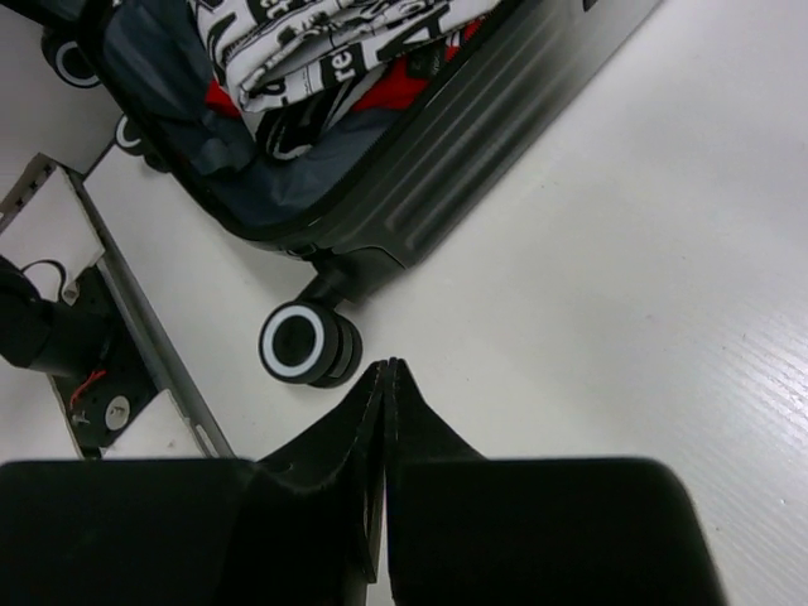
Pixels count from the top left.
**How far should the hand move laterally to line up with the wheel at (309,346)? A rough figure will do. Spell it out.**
Left by fifty-five millimetres

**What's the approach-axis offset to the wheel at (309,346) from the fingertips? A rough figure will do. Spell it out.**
One hundred two millimetres

